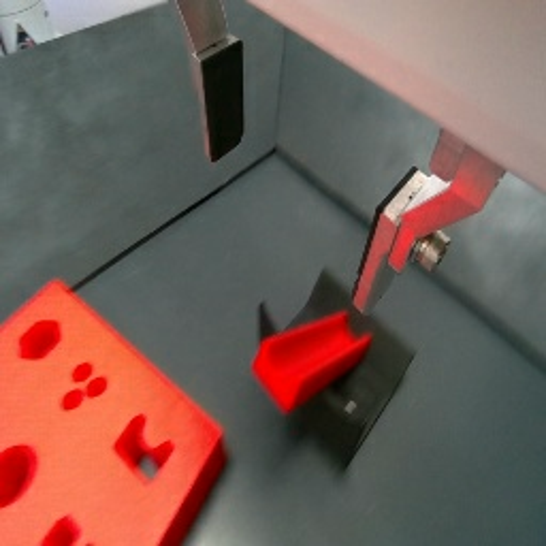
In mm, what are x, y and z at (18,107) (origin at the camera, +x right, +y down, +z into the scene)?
(-285, -145, 380)

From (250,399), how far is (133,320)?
0.158m

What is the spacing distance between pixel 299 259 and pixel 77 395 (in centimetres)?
27.8

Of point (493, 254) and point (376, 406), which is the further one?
point (493, 254)

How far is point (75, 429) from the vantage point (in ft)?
0.902

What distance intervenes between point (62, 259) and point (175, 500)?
0.274 metres

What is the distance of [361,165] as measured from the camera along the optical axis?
483 millimetres

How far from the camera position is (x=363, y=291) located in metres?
0.130

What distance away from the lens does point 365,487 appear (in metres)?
0.303

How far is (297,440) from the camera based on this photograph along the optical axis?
324 millimetres

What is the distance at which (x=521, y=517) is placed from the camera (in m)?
0.292

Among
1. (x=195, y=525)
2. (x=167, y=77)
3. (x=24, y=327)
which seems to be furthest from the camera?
(x=167, y=77)

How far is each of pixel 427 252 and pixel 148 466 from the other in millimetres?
286

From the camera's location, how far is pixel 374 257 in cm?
11.9

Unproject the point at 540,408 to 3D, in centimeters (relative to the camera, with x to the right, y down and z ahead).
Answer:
(28.4, 10.4, 34.4)

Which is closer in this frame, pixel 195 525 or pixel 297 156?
pixel 195 525

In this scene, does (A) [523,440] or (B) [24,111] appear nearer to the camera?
(A) [523,440]

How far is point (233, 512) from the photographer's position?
29.1cm

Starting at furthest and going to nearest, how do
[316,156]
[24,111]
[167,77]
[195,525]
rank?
[316,156]
[167,77]
[24,111]
[195,525]

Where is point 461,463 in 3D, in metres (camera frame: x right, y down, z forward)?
(0.185, 0.134, 0.314)

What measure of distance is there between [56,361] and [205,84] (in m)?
0.262

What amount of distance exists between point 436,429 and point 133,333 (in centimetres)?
33.3

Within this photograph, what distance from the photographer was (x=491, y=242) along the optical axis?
396 mm
